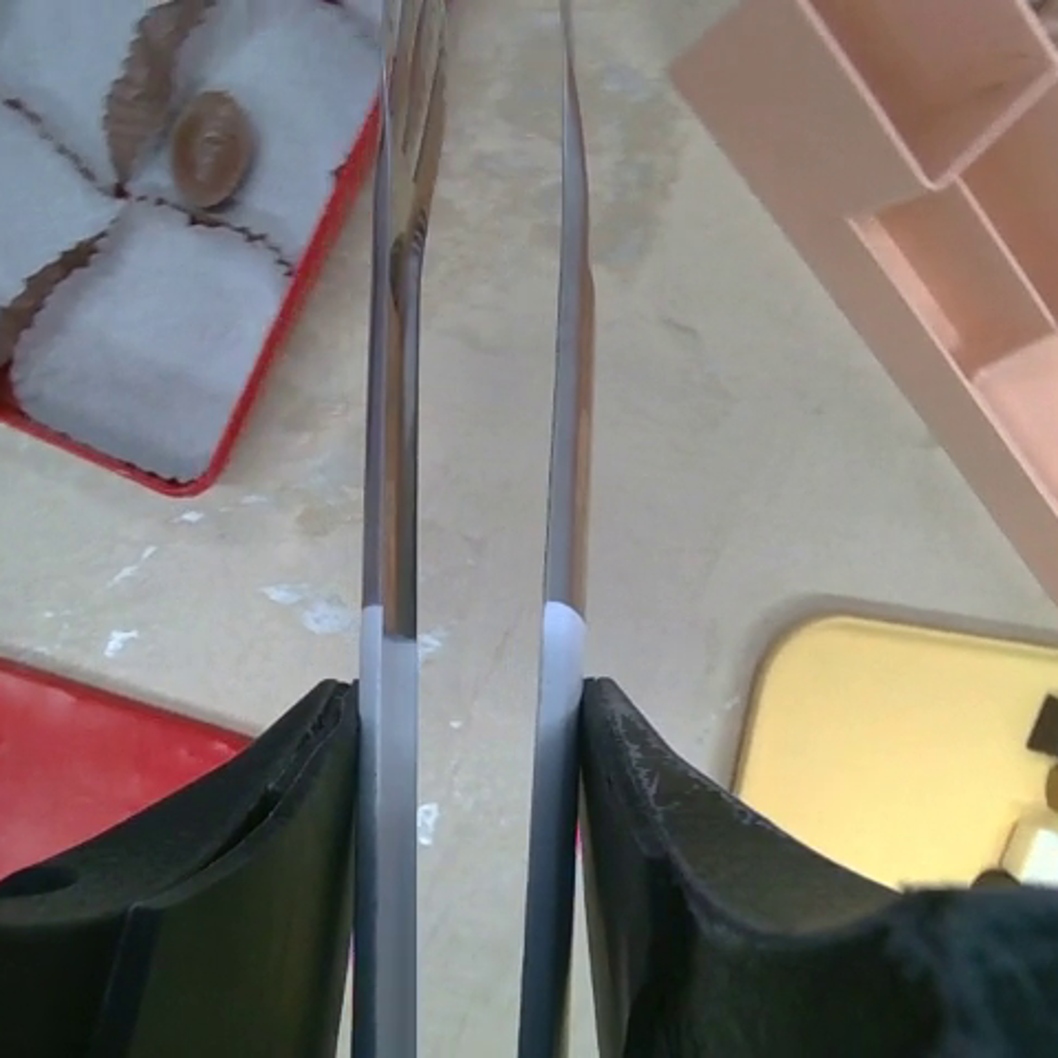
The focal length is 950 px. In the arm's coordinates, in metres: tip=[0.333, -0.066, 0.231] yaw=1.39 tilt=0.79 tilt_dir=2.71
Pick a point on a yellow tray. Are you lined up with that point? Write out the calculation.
Yellow tray: at (889, 765)
Spot straight below the gripper: (359, 564)
Gap right in the picture: about 0.232 m
Gap up in the picture: about -0.095 m
Picture right, in the arm's axes = (cos(yaw), sin(yaw)) = (cos(1.39), sin(1.39)) = (0.180, 0.984)
Picture up, in the arm's axes = (-sin(yaw), cos(yaw)) = (-0.984, 0.180)
Move = gap right * picture right + gap up * picture up = 0.232 * (0.180, 0.984) + (-0.095) * (-0.984, 0.180) = (0.135, 0.211) m
Goal = tip + move = (0.333, -0.066) + (0.135, 0.211) = (0.468, 0.145) m
Length of the move = sqrt(0.135^2 + 0.211^2) = 0.250 m
Lined up (within 0.02 m)? 0.250 >= 0.02, so no
